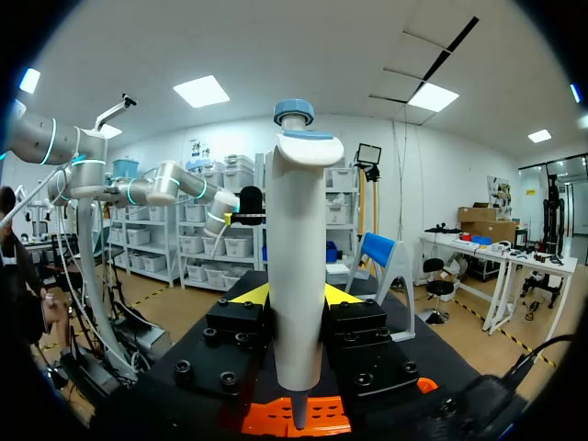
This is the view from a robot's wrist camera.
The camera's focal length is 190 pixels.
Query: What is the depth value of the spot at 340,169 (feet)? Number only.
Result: 7.2
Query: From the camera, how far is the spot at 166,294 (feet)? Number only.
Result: 6.6
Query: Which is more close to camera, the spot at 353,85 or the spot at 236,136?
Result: spot at 353,85
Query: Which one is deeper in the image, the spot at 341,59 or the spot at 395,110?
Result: spot at 395,110
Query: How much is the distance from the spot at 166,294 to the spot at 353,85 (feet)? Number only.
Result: 11.8
